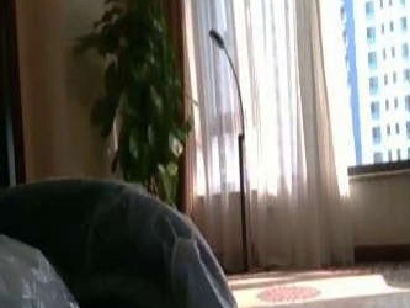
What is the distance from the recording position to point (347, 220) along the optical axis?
2.866 metres

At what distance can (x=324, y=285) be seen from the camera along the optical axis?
2.306m

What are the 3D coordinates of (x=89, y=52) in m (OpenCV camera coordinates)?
(-0.879, -0.571, 3.110)

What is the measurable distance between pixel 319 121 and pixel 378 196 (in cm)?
58.2

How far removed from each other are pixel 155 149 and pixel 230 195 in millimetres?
819

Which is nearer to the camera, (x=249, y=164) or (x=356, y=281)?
(x=356, y=281)

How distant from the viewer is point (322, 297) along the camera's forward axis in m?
2.025

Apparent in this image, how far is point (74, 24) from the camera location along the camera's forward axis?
301.7cm

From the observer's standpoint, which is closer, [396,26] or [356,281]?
[356,281]

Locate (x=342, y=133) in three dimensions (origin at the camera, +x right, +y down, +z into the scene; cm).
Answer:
(101.1, -10.6, 296.7)

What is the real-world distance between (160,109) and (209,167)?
77.7 cm

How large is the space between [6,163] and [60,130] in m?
0.468

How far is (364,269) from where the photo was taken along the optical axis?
2608mm

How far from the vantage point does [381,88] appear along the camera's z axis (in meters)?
3.032

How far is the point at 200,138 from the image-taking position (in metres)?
3.487

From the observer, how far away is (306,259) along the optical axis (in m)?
2.926

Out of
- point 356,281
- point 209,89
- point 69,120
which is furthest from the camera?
point 209,89

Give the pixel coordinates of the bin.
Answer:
(99, 268)
